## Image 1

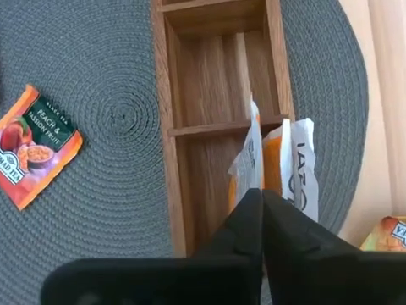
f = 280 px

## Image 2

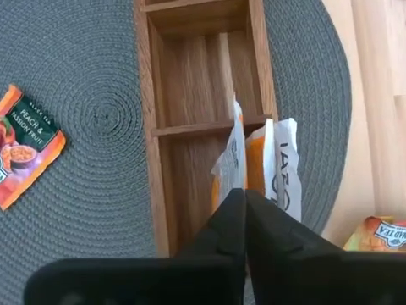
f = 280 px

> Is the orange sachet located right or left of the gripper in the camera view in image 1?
Left.
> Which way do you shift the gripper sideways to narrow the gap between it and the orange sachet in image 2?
Left.
